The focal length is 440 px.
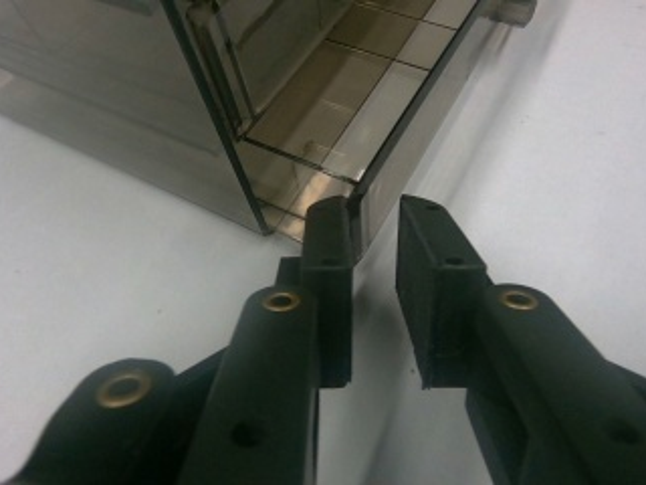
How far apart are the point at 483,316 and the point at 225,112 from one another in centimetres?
6.2

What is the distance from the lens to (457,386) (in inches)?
3.14

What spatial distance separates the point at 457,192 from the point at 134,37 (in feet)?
0.31

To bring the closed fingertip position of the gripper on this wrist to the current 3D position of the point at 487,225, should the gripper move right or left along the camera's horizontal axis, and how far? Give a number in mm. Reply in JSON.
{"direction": "right", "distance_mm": 32}

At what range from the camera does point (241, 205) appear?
11.6 centimetres

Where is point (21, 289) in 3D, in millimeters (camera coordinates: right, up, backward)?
(-87, -14, -130)

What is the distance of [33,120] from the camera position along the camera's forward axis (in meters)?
0.15

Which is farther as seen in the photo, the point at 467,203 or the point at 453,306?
the point at 467,203

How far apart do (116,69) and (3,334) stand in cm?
8.2

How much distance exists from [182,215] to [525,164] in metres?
0.11

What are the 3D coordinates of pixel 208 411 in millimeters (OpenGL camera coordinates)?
(-13, -20, -52)

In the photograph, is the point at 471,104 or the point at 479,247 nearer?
the point at 479,247

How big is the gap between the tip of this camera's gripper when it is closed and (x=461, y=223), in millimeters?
30

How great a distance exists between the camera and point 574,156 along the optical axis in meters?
0.13

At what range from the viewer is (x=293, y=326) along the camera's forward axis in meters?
0.07

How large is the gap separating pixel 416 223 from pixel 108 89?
2.98 inches

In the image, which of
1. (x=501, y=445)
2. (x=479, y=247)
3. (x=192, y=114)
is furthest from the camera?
(x=479, y=247)

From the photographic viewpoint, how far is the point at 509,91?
0.492 feet

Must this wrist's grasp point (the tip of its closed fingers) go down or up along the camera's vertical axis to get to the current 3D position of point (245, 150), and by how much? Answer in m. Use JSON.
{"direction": "up", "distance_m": 0.022}

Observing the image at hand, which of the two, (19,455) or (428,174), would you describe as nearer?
(19,455)

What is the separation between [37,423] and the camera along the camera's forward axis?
0.363 ft

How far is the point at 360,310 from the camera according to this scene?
116 millimetres

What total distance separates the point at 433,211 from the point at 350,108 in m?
0.07

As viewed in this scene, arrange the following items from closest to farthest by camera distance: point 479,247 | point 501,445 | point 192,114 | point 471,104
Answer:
point 501,445 < point 192,114 < point 479,247 < point 471,104

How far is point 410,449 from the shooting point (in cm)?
9.8

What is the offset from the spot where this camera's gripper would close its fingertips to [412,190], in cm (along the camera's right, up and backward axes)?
(1.2, 1.8, -2.1)

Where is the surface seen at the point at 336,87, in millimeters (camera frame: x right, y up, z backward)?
(5, 55, -155)
